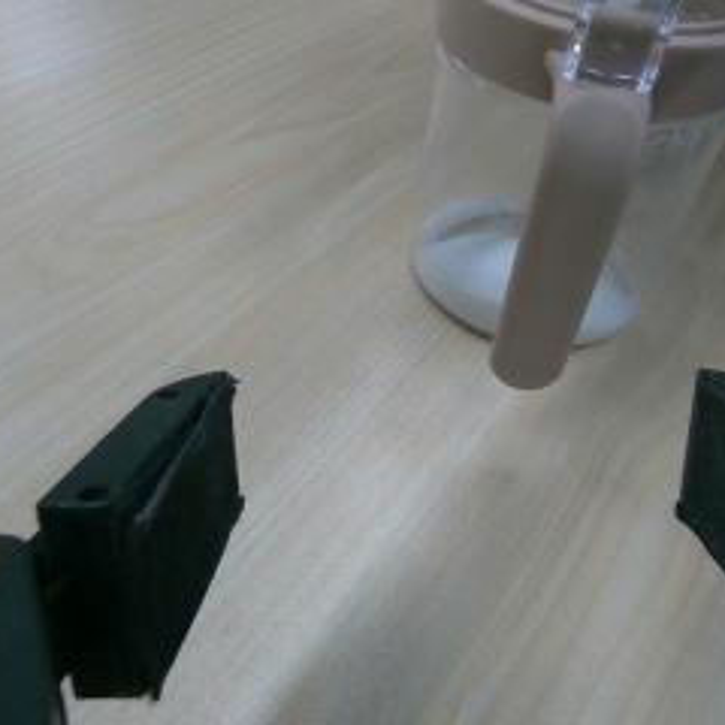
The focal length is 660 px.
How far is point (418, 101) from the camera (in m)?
0.297
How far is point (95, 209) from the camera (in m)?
0.226
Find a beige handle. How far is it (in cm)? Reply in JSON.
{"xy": [599, 113], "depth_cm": 11.7}
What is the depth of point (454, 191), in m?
0.178
